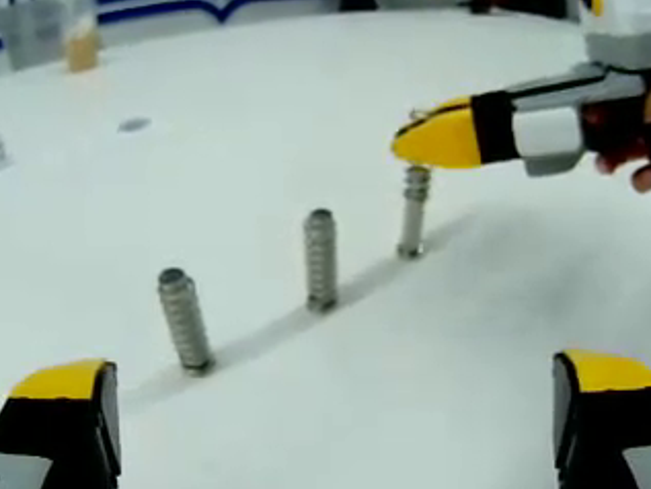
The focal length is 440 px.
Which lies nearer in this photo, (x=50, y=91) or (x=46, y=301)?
(x=46, y=301)

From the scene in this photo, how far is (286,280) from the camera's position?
0.252m

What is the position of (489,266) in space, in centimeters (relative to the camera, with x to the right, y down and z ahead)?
(10.0, 1.6, 25.6)

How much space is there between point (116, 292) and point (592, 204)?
1.152ft

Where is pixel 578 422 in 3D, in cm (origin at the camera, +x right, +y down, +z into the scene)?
(5.4, 4.1, 7.8)

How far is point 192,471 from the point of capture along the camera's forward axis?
156mm

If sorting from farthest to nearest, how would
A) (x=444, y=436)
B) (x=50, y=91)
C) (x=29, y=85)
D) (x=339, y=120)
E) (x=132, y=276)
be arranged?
(x=29, y=85), (x=50, y=91), (x=339, y=120), (x=132, y=276), (x=444, y=436)

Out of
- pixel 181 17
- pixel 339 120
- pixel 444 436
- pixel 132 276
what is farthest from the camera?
pixel 181 17

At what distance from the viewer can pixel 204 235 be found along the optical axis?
287 mm

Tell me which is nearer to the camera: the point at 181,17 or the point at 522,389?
the point at 522,389

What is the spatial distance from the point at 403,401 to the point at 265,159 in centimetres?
25.7

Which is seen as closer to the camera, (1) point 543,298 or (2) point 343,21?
(1) point 543,298

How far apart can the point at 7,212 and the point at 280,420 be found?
29.2 centimetres

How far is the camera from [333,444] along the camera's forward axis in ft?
0.552

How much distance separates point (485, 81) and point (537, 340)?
0.501 metres

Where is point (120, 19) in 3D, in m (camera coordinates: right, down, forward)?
(-1.028, -1.058, 1.759)

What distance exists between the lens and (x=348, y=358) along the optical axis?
20.6 centimetres

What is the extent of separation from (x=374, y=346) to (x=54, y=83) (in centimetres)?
73.0

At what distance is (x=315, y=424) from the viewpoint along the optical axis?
6.97 inches

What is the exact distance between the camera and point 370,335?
218mm

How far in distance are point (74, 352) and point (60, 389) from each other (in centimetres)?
13.4

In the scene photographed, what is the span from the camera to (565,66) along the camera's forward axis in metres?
0.702

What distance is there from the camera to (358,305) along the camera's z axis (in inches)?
9.25
